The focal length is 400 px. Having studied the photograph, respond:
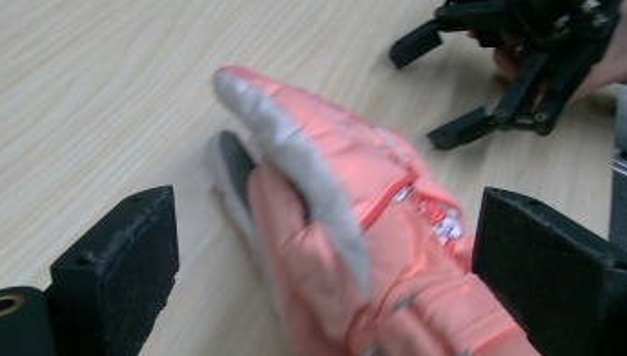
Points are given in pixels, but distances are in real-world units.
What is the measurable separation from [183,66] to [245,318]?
192 millimetres

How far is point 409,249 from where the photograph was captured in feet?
0.462

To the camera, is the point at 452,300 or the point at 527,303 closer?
the point at 527,303

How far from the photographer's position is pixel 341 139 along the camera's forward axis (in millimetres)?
155

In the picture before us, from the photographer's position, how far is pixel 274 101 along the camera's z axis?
0.517ft

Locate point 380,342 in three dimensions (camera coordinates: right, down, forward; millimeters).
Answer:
(22, 56, 134)

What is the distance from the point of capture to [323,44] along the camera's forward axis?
0.337 meters

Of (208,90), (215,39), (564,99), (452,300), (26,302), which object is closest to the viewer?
(26,302)

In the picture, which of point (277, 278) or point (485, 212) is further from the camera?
point (277, 278)

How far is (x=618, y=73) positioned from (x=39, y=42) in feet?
1.353

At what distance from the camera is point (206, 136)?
0.263 meters

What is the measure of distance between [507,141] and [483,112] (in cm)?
6.7

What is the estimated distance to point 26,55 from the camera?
0.273 meters

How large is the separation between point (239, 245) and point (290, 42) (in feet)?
0.611

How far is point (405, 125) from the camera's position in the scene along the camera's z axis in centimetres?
30.3

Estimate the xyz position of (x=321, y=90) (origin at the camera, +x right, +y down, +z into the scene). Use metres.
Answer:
(0.006, -0.067, 0.307)

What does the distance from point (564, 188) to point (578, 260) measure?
0.866 feet

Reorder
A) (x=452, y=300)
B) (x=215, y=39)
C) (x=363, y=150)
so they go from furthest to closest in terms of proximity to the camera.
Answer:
1. (x=215, y=39)
2. (x=363, y=150)
3. (x=452, y=300)

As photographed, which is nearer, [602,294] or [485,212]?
[602,294]

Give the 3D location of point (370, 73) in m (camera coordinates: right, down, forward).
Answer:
(0.046, -0.085, 0.327)

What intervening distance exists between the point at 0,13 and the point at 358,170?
0.318m

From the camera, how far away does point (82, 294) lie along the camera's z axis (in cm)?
6.0

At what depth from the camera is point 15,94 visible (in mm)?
254
